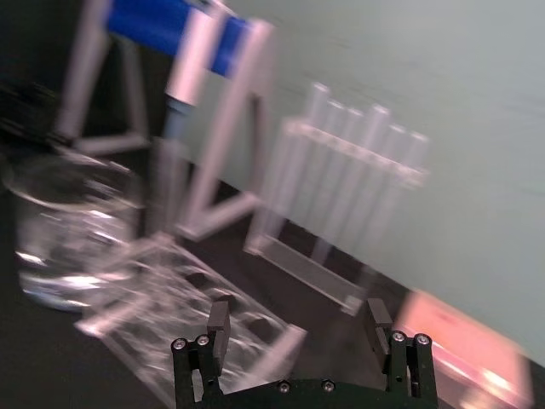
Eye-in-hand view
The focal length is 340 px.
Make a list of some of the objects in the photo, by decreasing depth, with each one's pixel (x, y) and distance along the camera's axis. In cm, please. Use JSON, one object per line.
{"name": "clear test tube rack", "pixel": [340, 173], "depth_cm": 80.6}
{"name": "white pipette stand", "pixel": [243, 52], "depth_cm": 39.0}
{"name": "pink box", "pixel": [477, 367], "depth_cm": 31.6}
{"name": "glass beaker", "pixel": [74, 210], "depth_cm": 25.2}

